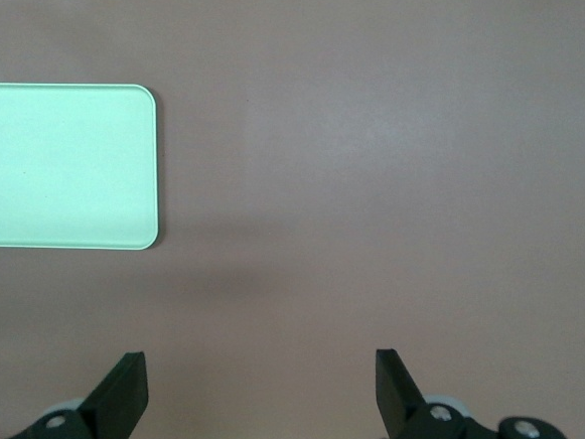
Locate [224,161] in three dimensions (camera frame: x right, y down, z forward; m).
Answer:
(-0.111, -0.094, 0.628)

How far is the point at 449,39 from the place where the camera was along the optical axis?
59.8 cm

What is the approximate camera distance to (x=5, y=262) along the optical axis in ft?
2.15

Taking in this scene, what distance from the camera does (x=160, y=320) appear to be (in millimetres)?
665

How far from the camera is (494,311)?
0.65 meters

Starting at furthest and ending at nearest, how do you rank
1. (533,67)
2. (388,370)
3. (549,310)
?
(549,310) > (533,67) > (388,370)

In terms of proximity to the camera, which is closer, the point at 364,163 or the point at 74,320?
the point at 364,163

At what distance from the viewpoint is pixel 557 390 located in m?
0.67

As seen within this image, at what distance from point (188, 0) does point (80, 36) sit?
7.22 inches

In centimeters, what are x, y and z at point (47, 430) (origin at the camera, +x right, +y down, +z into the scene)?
(-6.3, 5.4, 9.9)

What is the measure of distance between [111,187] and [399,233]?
1.564 feet

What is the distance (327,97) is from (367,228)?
0.22 m

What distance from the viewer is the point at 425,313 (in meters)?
0.66

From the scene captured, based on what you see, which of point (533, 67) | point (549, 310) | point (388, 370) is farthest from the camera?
point (549, 310)

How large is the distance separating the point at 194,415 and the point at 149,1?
27.35 inches

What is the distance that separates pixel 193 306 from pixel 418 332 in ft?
1.25

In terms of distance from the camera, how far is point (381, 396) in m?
0.14

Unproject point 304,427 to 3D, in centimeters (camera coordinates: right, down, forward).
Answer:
(2.1, 36.5, 68.5)

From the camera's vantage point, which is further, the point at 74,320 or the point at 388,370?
the point at 74,320

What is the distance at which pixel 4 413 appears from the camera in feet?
2.27

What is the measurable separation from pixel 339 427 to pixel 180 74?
653 mm

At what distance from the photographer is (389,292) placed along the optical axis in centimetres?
65.1

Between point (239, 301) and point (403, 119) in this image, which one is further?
point (239, 301)
